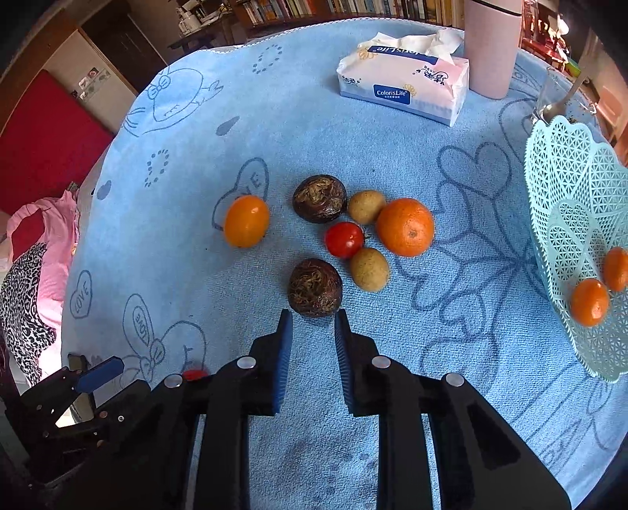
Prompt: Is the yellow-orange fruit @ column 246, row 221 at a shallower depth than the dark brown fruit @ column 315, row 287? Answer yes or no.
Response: No.

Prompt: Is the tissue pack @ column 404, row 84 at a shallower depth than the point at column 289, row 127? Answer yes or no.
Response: Yes.

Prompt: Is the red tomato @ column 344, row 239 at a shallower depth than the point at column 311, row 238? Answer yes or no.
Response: Yes.

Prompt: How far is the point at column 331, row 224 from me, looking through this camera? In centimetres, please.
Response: About 18.6 cm.

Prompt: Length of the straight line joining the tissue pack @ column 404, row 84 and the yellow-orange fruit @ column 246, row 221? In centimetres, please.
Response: About 18.6 cm.

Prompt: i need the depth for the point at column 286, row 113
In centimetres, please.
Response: About 23.9 cm.

